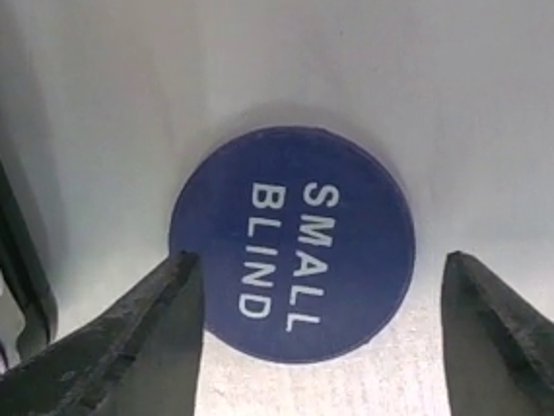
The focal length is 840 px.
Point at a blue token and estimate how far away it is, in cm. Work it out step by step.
Position in the image: (292, 210)
Opposite edges: (247, 135), (346, 351)
Apparent size = √((346 - 247)² + (351 - 135)²) = 238 px
Physical size ≈ 4.6 cm
Depth = focal length · physical size / apparent size = 840 · 4.6 / 238 = 16.2 cm
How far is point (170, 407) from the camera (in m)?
0.113
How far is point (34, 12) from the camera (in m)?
0.154
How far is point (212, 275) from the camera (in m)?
0.160
